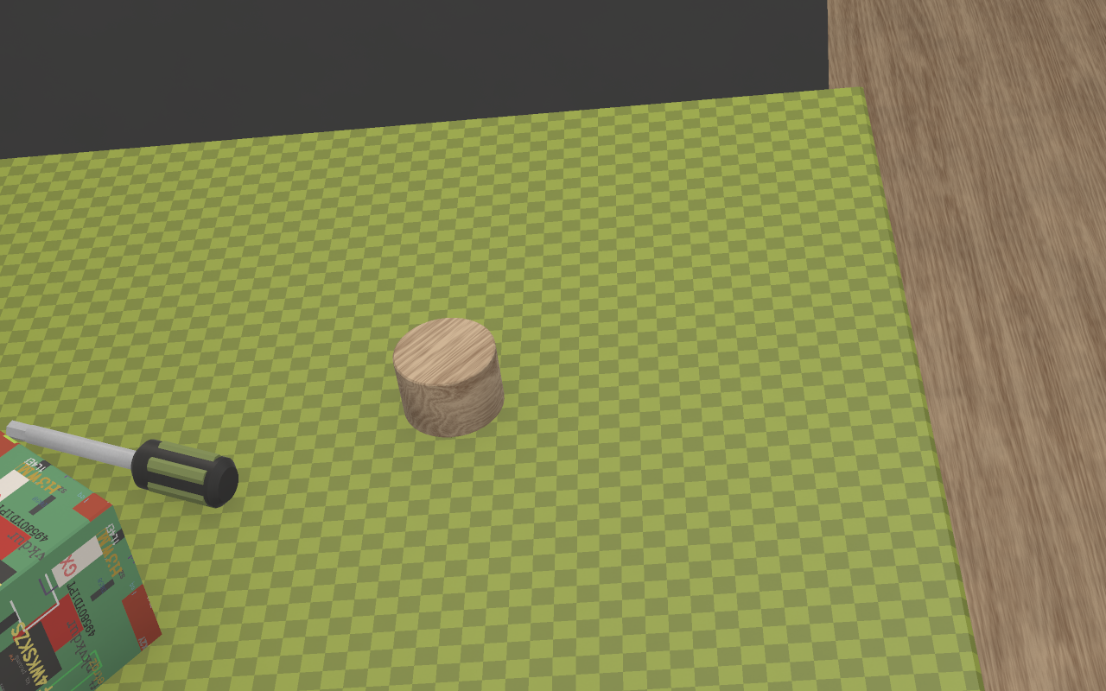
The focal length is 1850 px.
(1) Estimate the distance between the camera and the screwdriver at x=149, y=464.
Solution: 714 millimetres.
(2) I'd like the distance from the camera to the cylinder at x=448, y=377.
Solution: 719 millimetres.
(3) What distance separates pixel x=149, y=637 from the camera?
Solution: 666 millimetres.
(4) Let me know the depth of pixel x=466, y=32.
Solution: 1231 millimetres.
(5) How far back from the lens is pixel x=200, y=484?
Solution: 706 millimetres.
(6) From the camera's point of view, is pixel x=416, y=376 more than 1000 millimetres away?
Solution: No.
